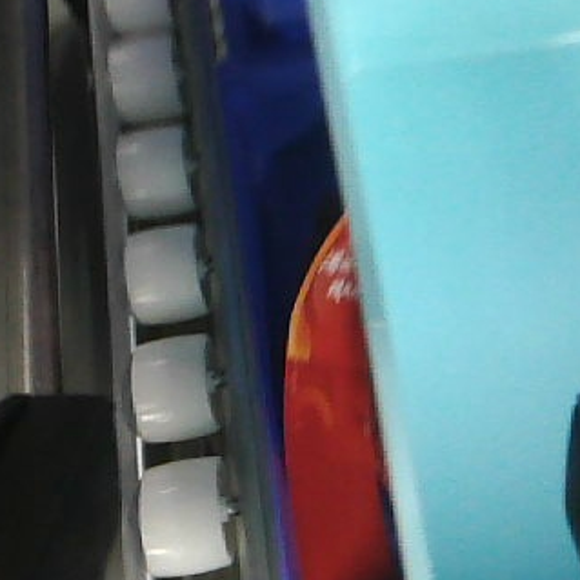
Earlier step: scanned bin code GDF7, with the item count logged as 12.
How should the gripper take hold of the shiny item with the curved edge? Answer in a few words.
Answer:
Grip gently, avoid crushing it
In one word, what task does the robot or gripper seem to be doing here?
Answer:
Picking
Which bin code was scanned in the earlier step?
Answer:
The bin code scanned was GDF7.
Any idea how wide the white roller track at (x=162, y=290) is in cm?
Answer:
2.4 cm
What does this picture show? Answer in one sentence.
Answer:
A close view between dark gripper fingers shows a row of white rollers beside a dark blue surface, with a shiny red item with an orange edge partly hidden by a light blue panel.
